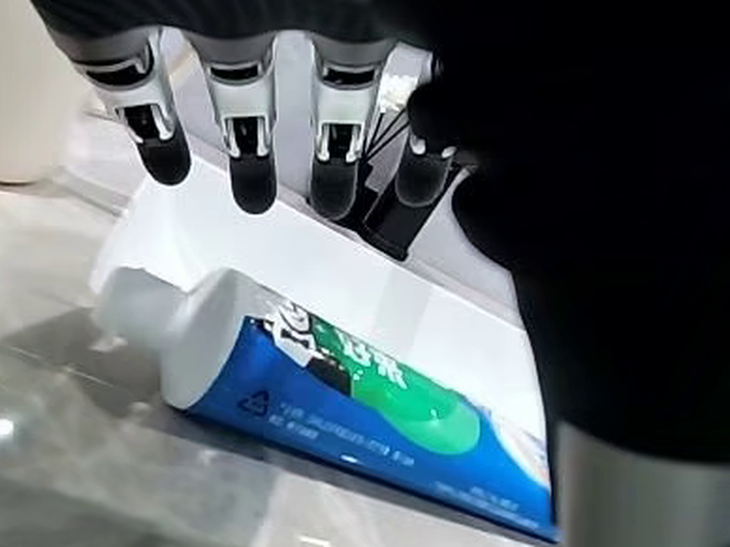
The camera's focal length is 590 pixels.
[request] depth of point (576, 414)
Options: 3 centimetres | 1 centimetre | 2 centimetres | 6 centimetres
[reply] 6 centimetres
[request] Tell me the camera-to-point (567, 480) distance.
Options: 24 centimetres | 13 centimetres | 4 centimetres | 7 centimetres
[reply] 7 centimetres
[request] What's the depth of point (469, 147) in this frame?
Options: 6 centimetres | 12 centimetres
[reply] 6 centimetres
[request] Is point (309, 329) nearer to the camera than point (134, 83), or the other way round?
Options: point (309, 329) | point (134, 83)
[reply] point (134, 83)
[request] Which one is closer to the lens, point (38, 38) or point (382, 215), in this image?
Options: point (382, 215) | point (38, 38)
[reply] point (38, 38)
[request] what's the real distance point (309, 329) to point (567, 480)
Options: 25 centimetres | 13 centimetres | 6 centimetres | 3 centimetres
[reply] 13 centimetres
